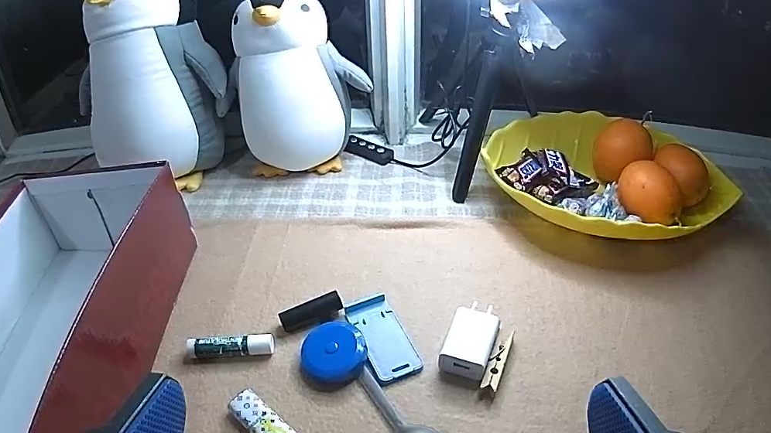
Question: hey, in this photo is the box near [44, 329] on the left or right side of the white charger?
(a) right
(b) left
Answer: b

Question: which direction does the blue case near [392, 357] need to be dragged to reach the box near [44, 329], right or left?
(a) left
(b) right
Answer: a

Question: At a 5.9 cm opening, is the white charger too wide for the gripper fingers?
(a) No
(b) Yes
Answer: a

